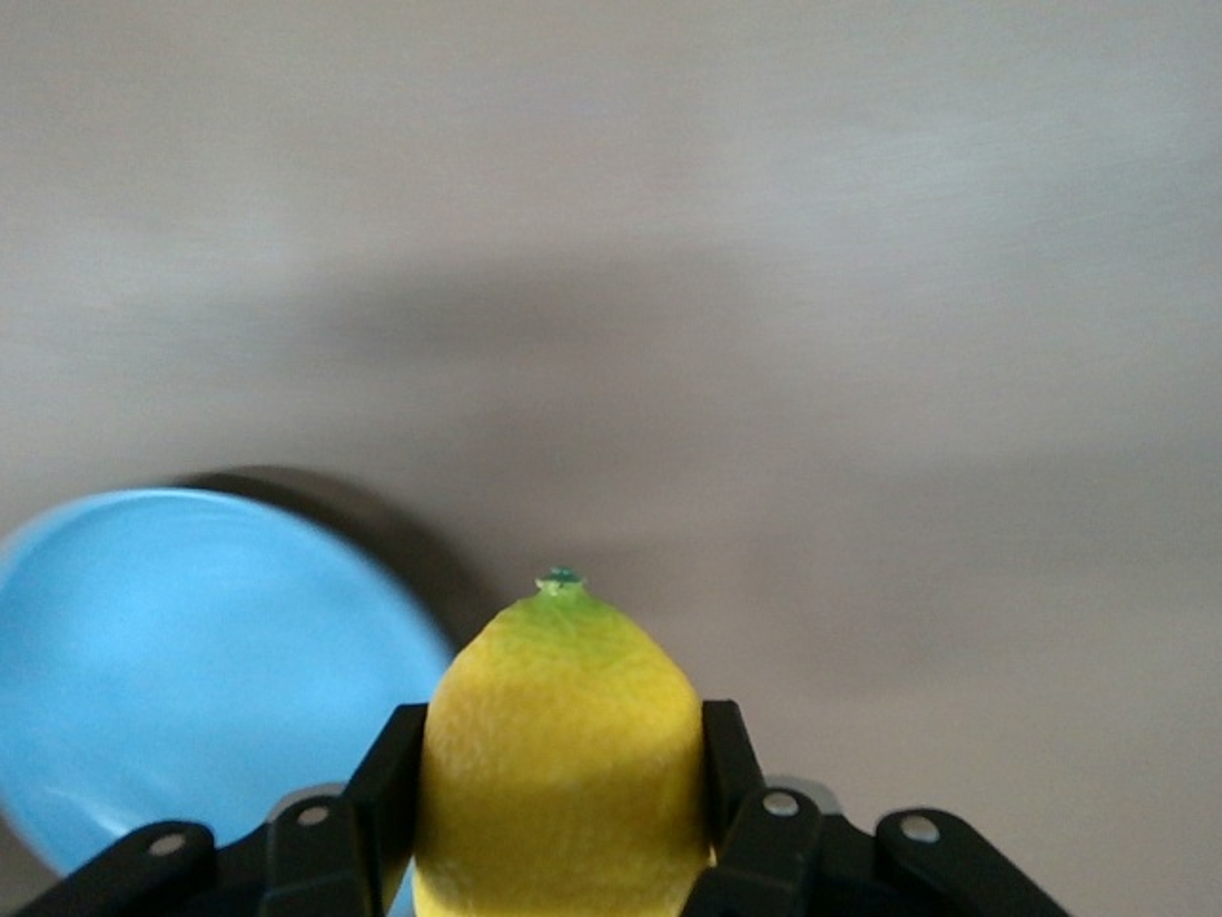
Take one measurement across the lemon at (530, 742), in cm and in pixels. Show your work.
Physical size ~ 4.9 cm
Endpoints: (424, 742), (701, 742)
Apparent size = 701 - 424 = 277 px
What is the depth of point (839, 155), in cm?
22.7
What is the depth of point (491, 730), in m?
0.123
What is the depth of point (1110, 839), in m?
0.281
